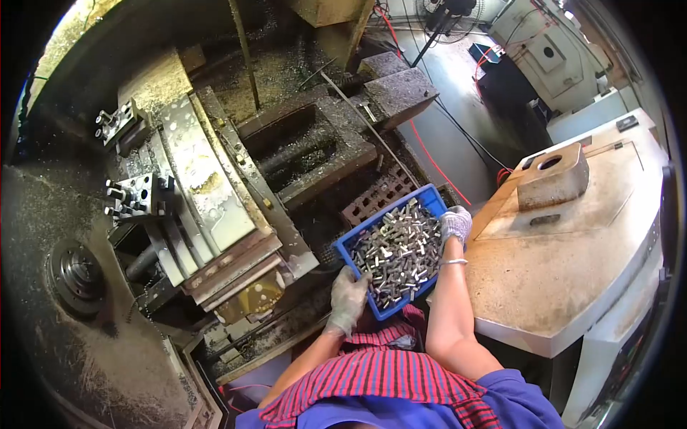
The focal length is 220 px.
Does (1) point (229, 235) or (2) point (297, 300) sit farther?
(2) point (297, 300)

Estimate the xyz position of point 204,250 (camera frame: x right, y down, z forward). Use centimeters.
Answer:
(-20.4, 4.9, 29.0)

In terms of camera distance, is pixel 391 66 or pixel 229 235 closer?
pixel 229 235

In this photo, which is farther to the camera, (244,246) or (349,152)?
(349,152)

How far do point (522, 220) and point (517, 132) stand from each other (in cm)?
201.3

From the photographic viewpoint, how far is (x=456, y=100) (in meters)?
1.628

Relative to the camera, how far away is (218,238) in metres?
0.298

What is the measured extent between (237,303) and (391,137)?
2.148 feet

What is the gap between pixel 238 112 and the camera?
64.0 centimetres

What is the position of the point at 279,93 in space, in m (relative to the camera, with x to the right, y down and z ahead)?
(-0.206, -0.437, 0.670)

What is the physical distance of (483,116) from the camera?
1.619 metres

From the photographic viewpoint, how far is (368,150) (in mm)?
486

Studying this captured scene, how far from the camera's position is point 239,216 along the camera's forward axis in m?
0.307

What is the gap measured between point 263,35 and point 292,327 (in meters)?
0.889

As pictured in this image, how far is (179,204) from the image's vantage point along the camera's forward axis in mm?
287

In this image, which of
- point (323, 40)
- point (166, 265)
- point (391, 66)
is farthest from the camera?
point (323, 40)

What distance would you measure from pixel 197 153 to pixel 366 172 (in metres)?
0.496

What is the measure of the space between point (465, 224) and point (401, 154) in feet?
1.162

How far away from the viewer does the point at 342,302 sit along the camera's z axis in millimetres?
373

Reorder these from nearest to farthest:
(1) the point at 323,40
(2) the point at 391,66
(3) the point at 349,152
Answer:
(3) the point at 349,152
(2) the point at 391,66
(1) the point at 323,40

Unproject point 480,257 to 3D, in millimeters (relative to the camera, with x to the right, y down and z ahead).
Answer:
(369, 103, 486)

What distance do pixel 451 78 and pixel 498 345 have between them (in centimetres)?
242.1

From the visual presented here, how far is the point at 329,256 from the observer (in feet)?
2.044
